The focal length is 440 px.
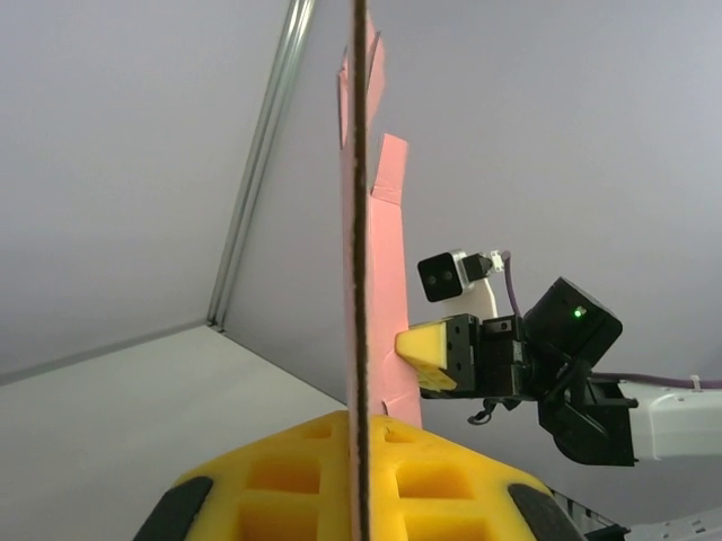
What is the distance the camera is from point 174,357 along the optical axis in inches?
30.92

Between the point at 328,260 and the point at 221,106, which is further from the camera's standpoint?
the point at 328,260

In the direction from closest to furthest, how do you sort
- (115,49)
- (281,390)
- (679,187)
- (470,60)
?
(115,49) < (679,187) < (470,60) < (281,390)

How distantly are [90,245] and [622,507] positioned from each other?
95.4 cm

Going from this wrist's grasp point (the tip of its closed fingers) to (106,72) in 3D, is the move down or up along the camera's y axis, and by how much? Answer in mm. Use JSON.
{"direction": "up", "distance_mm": 283}

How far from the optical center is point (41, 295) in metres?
0.608

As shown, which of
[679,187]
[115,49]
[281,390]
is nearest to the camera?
[115,49]

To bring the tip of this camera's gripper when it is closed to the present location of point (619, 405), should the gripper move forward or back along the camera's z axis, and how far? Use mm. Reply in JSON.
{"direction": "forward", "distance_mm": 263}

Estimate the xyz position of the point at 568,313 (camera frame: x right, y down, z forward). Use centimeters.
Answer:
(17.0, 3.5, 35.4)

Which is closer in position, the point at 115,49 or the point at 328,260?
the point at 115,49

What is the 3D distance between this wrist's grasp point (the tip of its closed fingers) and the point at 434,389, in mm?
255

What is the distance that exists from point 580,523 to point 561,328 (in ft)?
1.792

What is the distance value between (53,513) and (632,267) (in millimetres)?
797

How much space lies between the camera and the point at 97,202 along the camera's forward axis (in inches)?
24.41

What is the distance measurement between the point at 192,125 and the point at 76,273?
286 mm

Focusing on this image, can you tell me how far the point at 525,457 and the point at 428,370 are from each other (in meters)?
0.604

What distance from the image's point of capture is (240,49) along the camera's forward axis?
0.721 metres

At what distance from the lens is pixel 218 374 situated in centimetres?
78.0

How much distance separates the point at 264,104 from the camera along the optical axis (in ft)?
2.729

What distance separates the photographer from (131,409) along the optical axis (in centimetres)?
62.6

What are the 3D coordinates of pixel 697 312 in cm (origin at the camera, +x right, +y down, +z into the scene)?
(49.6, 6.1, 63.8)

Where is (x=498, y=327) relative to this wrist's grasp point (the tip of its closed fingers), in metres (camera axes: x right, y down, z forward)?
(0.109, 0.010, 0.255)

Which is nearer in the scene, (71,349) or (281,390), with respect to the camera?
(71,349)

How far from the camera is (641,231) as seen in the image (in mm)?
650

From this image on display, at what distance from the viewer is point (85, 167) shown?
0.580 meters

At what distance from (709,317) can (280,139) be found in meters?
0.772

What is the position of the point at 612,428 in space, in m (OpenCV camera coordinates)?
(0.208, 0.129, 0.358)
